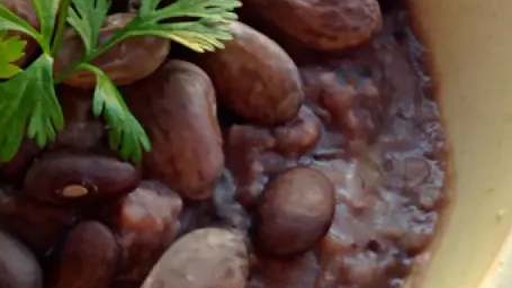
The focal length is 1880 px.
measured depth of the bean dip = 0.200 meters
camera-to-cilantro sprig distance = 0.197 meters
the speckled bean at (180,128) depth value = 0.200 meters
pixel (188,137) camera distance = 0.199 meters
depth at pixel (227,77) = 0.206 meters
